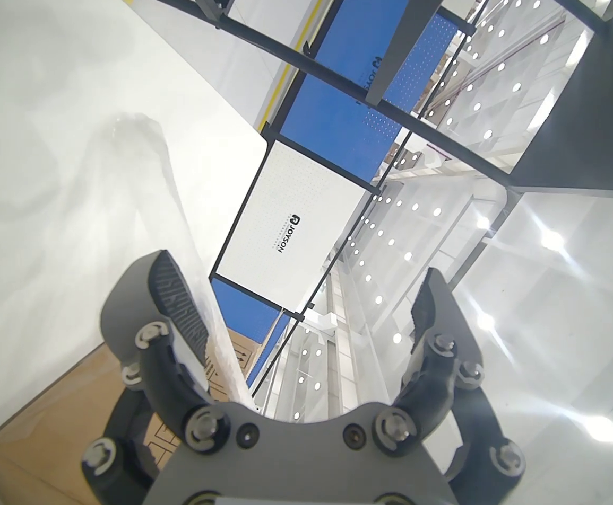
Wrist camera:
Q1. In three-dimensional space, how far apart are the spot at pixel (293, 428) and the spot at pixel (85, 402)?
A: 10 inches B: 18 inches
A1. A: 10 inches

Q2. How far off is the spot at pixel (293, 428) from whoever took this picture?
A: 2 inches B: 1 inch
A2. A: 2 inches

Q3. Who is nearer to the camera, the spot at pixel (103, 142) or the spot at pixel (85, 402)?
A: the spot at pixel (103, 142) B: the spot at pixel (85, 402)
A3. A: the spot at pixel (103, 142)

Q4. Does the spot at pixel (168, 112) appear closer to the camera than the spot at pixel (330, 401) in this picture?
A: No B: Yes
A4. B: Yes

